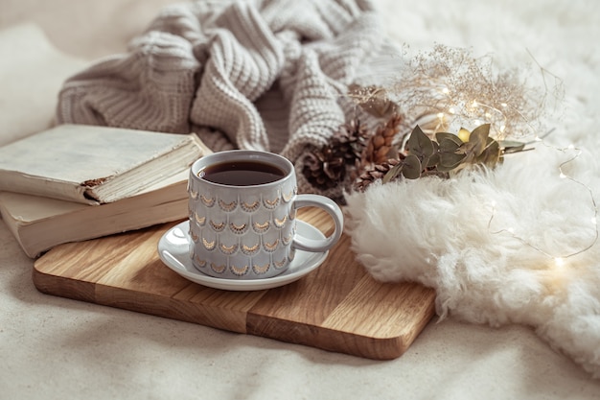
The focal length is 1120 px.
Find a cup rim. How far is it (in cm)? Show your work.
Pixel: (243, 157)
Edges: (192, 165), (292, 164)
Size in the image = √((292 - 192)² + (165 - 164)²) = 100 px
Real size ≈ 8.6 cm
Depth = focal length · real size / size in the image = 1120 · 8.6 / 100 = 96.3 cm
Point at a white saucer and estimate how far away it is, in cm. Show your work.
Pixel: (189, 271)
Edges: (160, 258), (319, 264)
Size in the image = √((319 - 160)² + (264 - 258)²) = 159 px
Real size ≈ 13.7 cm
Depth = focal length · real size / size in the image = 1120 · 13.7 / 159 = 96.5 cm
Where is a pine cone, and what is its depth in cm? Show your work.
Pixel: (336, 157)
Edges: (311, 184), (363, 127)
Size in the image = √((363 - 311)² + (184 - 127)²) = 77 px
Real size ≈ 7.9 cm
Depth = focal length · real size / size in the image = 1120 · 7.9 / 77 = 114.9 cm
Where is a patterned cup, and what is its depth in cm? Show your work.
Pixel: (249, 217)
Edges: (190, 201), (337, 240)
Size in the image = √((337 - 190)² + (240 - 201)²) = 152 px
Real size ≈ 12.7 cm
Depth = focal length · real size / size in the image = 1120 · 12.7 / 152 = 93.6 cm
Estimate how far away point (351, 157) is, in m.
1.14
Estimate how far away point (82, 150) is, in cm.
109.0
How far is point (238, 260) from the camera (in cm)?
92.9
